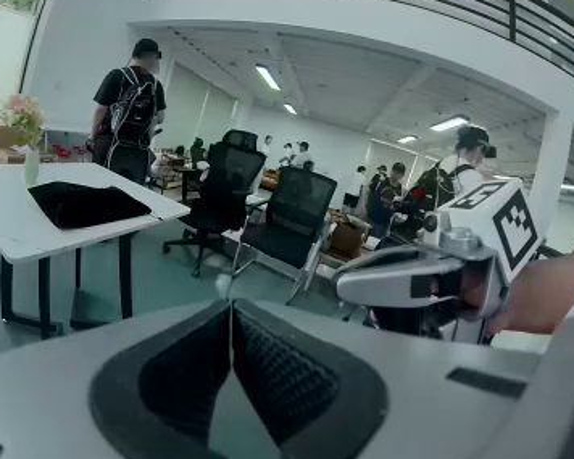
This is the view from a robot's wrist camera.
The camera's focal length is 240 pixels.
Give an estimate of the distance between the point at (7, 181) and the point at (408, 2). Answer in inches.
136.9in
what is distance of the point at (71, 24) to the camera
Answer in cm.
148.2cm
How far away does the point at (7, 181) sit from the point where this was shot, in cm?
48.8cm
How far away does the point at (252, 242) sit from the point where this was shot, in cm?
172.0cm
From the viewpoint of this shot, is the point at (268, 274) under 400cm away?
yes
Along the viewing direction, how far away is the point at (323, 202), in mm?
1971mm
